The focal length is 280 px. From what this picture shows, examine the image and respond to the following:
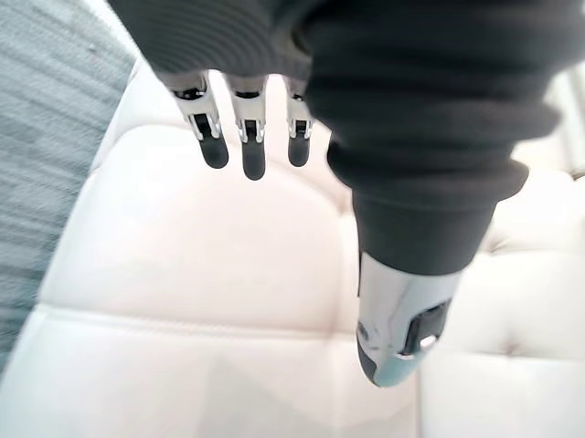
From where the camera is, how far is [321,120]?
2.63 inches

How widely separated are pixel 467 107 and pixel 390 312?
56 mm

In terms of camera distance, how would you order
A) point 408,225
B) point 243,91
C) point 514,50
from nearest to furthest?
point 514,50, point 408,225, point 243,91

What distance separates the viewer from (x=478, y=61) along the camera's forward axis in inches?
2.00

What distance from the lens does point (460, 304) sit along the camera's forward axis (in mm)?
556

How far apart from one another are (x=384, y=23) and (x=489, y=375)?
640 millimetres

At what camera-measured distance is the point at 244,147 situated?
0.169 meters

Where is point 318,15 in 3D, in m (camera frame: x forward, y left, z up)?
(0.055, -0.004, 0.042)

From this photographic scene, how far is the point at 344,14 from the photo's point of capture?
2.11 inches

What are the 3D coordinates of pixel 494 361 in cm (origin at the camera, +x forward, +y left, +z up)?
(50.6, -35.8, -25.0)

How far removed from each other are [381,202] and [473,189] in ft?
0.065

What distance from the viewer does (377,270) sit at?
8.1cm

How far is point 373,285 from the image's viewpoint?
8.3cm

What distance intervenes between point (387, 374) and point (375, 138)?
2.96 inches

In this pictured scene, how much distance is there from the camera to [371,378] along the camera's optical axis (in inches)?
3.78

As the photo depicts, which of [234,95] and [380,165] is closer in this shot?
[380,165]

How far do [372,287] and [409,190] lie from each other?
33 mm

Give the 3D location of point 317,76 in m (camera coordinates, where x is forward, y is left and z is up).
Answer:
(0.061, -0.004, 0.033)

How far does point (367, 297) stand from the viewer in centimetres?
8.5

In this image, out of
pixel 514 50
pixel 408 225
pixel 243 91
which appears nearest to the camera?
pixel 514 50

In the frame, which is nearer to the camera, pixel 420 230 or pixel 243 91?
pixel 420 230

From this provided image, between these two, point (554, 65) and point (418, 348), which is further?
point (418, 348)

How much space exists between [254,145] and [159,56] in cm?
9.4
